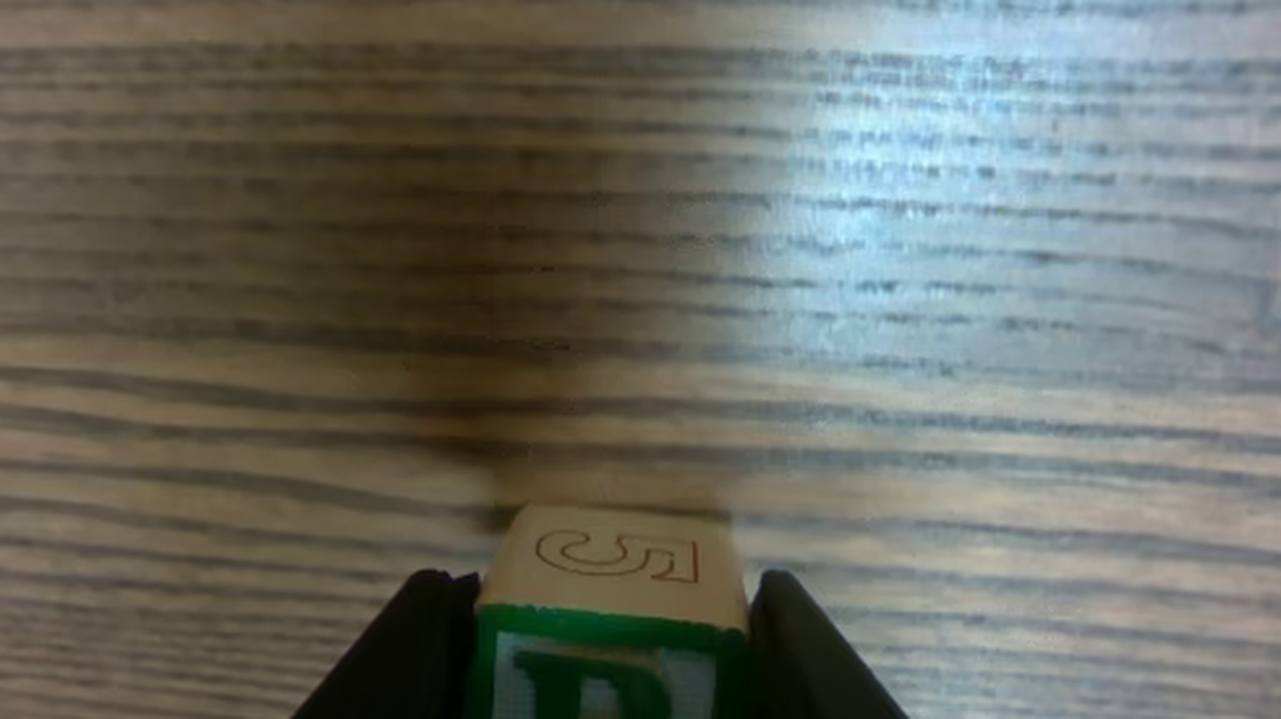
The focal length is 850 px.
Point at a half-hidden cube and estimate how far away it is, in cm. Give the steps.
Pixel: (610, 657)
Edge pixels: (477, 649), (746, 649)
Size in pixels = 746 − 477 = 269 px
Real size ≈ 2.7 cm
Distance = focal length × real size ÷ size in pixels = 850 × 2.7 ÷ 269 = 8.5 cm
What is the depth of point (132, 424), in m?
0.12
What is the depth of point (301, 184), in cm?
11.3
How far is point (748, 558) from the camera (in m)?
0.12
